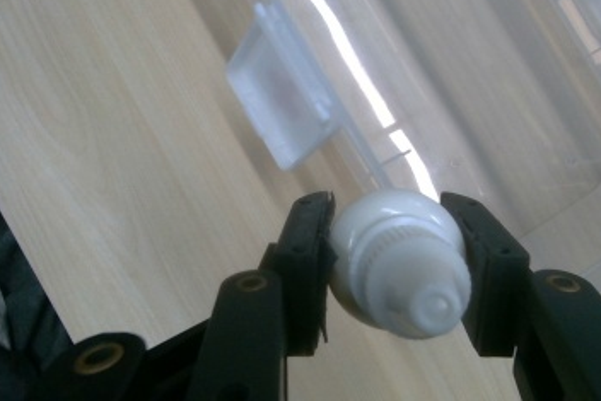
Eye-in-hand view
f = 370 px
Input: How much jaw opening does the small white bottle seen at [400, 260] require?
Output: About 3 cm across.
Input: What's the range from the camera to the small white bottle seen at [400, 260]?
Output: 7 cm.
